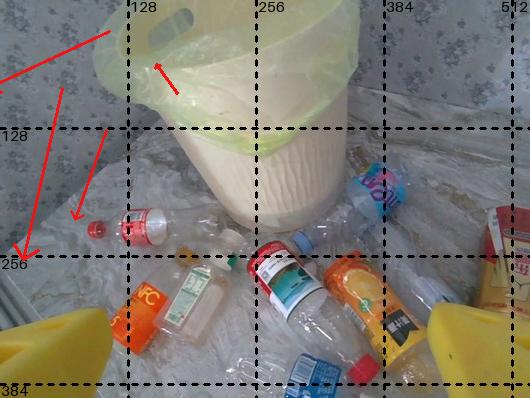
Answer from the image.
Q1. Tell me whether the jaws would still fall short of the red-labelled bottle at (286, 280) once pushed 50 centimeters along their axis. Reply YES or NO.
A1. NO.

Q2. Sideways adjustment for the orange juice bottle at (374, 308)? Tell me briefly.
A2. Probably 11.8 centimeters to the right.

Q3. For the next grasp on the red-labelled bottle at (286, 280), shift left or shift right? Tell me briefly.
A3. The answer is right.

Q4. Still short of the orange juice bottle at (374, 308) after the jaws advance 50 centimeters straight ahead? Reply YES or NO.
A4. NO.

